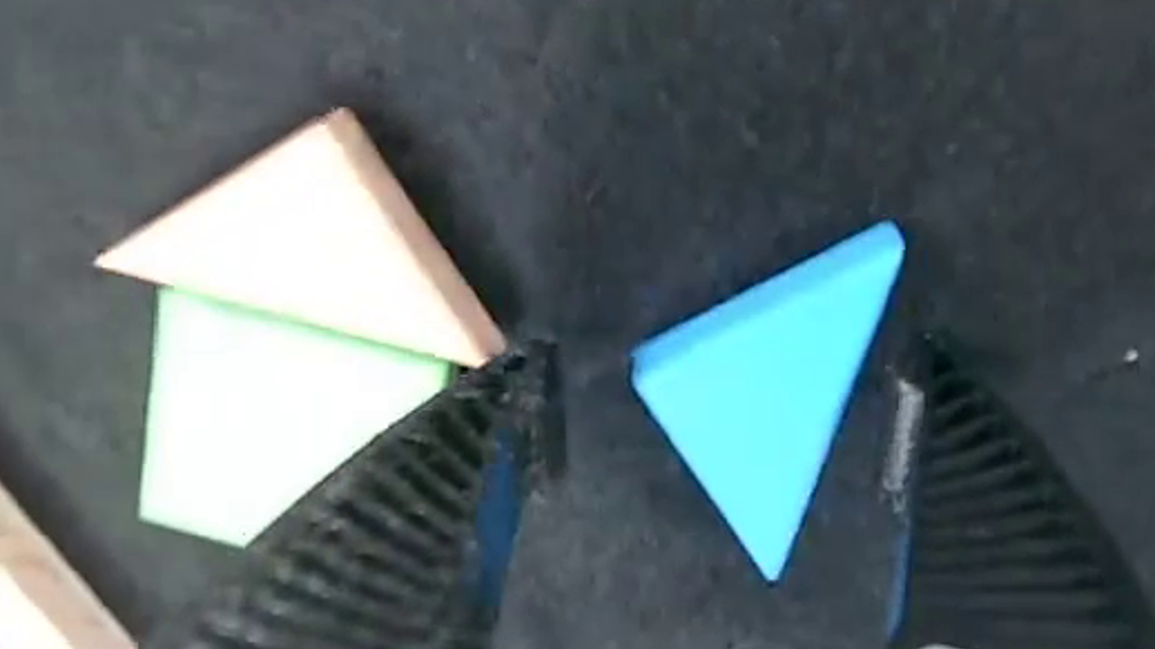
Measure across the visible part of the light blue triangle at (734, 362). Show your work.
Physical size ≈ 2.3 cm
Endpoints: (661, 334), (844, 406)
Size in pixels = √((844 − 661)² + (406 − 334)²) = 197 px
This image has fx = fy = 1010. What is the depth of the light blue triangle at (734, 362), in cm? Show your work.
Depth = focal length × physical size ÷ size in pixels = 1010 × 2.3 ÷ 197 = 11.8 cm
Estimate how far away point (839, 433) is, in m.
0.128
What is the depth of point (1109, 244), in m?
0.116
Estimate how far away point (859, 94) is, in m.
0.112
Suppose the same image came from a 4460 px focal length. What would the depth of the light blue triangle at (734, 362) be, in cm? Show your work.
Depth = focal length × physical size ÷ size in pixels = 4460 × 2.3 ÷ 197 = 52.1 cm
